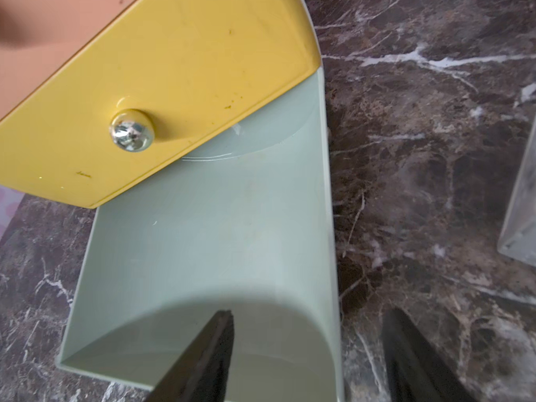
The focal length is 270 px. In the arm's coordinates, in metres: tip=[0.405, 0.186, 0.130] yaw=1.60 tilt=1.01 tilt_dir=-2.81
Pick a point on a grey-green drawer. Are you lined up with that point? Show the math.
Grey-green drawer: at (206, 223)
Spot straight below the gripper: (374, 325)
Gap right in the picture ≈ -0.132 m
Gap up in the picture ≈ 0.075 m
Picture right, in the arm's axes = (cos(yaw), sin(yaw)) = (cos(1.60), sin(1.60)) = (-0.029, 1.000)
Picture up, in the arm's axes = (-sin(yaw), cos(yaw)) = (-1.000, -0.029)
Move = gap right · picture right + gap up · picture up = -0.132 · (-0.029, 1.000) + 0.075 · (-1.000, -0.029) = (-0.071, -0.134) m
Goal = tip + move = (0.405, 0.186) + (-0.071, -0.134) = (0.334, 0.052) m
Distance to move = √((-0.071)² + (-0.134)²) = 0.152 m
Lined up (within 0.02 m)? 0.152 ≥ 0.02, so no
